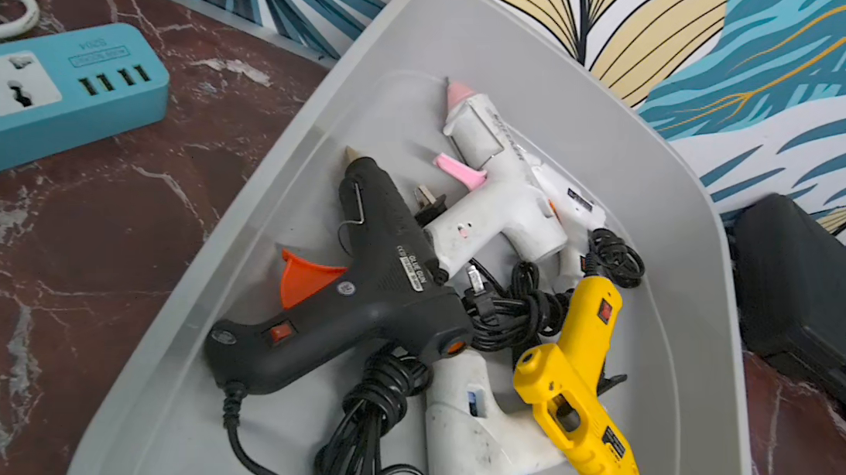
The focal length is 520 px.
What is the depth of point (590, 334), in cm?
34.2
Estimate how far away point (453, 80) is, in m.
0.459
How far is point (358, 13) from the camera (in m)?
0.434
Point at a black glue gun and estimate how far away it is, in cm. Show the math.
Position in the image: (388, 299)
Opposite edges: (208, 363), (429, 243)
Apparent size = sqrt((429 - 208)^2 + (363 - 243)^2) = 251 px
True size ≈ 14.2 cm
Distance from the camera = focal length * true size / apparent size = 520 * 14.2 / 251 = 29.4 cm
